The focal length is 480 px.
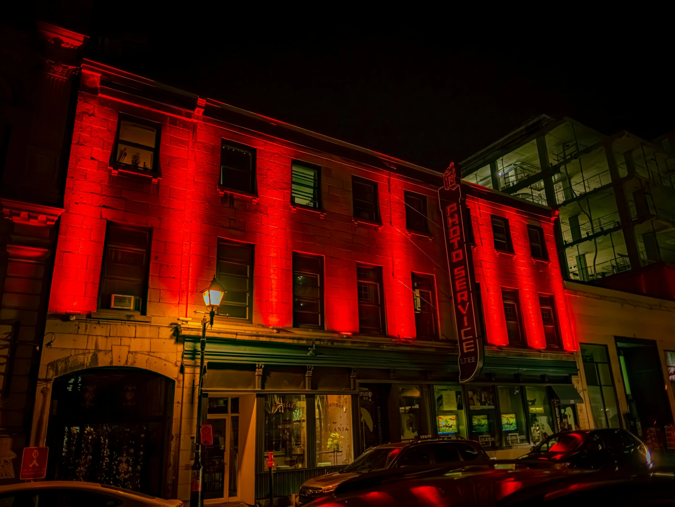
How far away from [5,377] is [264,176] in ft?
30.9

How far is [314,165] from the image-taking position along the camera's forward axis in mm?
18358

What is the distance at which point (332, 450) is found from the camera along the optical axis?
15.6m

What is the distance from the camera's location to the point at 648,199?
36.0 meters

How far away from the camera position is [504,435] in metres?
19.5

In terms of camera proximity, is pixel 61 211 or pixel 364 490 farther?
pixel 61 211

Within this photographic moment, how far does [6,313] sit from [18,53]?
7.41 m

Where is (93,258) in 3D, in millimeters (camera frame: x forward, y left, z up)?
(13160, 6620, -131)

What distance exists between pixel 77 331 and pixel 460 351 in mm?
13066

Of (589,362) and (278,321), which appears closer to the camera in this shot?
(278,321)

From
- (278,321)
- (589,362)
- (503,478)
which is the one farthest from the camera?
(589,362)

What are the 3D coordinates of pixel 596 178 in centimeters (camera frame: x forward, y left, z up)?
(4009, -2181, 633)

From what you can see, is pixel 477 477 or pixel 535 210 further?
pixel 535 210

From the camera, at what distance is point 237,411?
14796 mm

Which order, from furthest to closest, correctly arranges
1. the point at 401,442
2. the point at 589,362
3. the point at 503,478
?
the point at 589,362 → the point at 401,442 → the point at 503,478

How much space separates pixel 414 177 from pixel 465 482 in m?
19.1

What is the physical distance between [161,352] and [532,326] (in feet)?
54.2

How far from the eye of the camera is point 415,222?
67.2 ft

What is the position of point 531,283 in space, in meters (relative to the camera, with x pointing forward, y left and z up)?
(22.99, -9.31, -1.44)

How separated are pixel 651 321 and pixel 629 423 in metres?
6.86

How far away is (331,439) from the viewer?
617 inches

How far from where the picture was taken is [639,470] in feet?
11.6

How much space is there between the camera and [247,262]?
1577 centimetres
